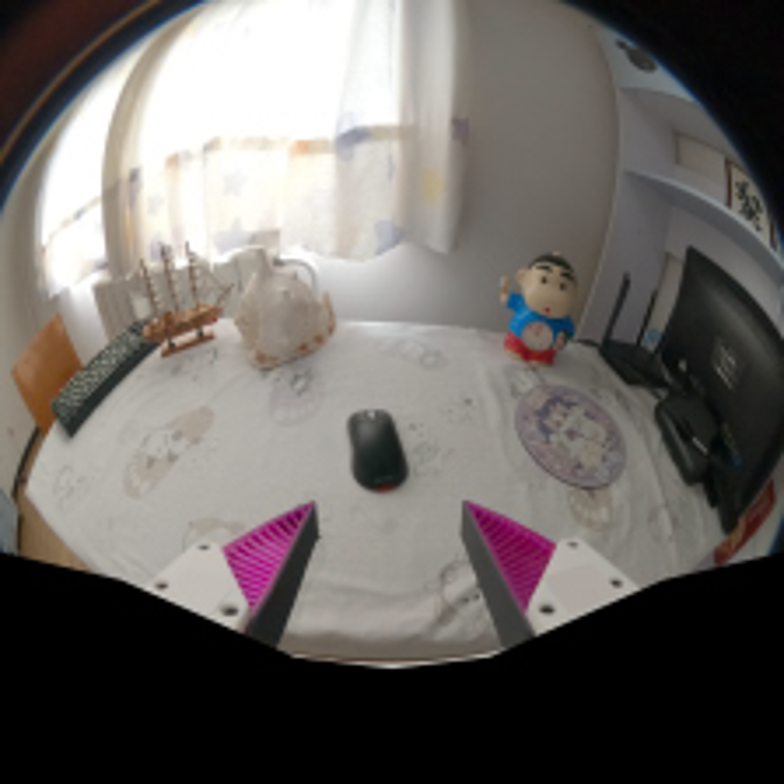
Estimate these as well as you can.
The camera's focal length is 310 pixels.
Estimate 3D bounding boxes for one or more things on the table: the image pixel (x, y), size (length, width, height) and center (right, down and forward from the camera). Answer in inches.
1. black computer mouse: [379, 463], [4.4, 2.6, 1.0], [-0.9, 2.9, 15.2] in

